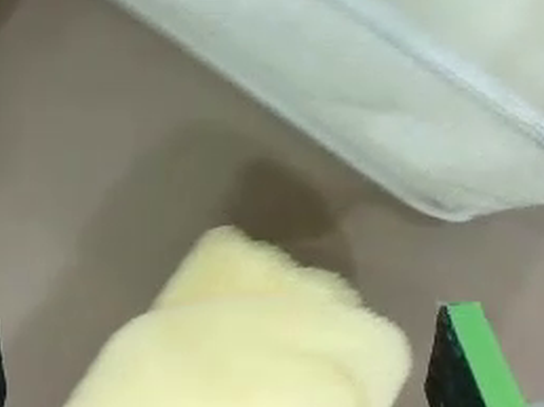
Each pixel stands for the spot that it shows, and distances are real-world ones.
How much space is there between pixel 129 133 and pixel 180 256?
1.93 inches

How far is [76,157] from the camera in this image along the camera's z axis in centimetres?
27.8

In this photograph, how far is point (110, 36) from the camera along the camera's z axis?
278 mm

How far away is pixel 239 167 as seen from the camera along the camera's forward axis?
283 millimetres

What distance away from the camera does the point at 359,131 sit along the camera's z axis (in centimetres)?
24.0

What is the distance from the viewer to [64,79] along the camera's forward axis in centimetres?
27.7

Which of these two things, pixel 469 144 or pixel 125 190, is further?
pixel 125 190

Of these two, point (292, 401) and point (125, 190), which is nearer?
point (292, 401)

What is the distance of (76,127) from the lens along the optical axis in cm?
27.7

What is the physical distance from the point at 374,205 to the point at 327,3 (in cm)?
13.3

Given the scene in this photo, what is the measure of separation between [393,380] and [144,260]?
104mm

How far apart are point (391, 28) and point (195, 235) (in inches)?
5.64

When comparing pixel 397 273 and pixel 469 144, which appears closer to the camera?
pixel 469 144

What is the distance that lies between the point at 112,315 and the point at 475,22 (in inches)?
7.03

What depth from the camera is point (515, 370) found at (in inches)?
11.61

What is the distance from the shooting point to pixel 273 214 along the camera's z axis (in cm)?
28.4

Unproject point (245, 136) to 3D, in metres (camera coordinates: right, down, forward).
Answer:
(-0.010, -0.025, 0.283)

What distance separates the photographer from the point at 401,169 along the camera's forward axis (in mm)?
253

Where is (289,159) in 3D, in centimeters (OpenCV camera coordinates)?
(0.7, -1.6, 28.4)

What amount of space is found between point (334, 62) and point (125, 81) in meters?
0.11

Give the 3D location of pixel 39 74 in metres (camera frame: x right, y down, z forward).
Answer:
(-0.087, -0.048, 0.275)
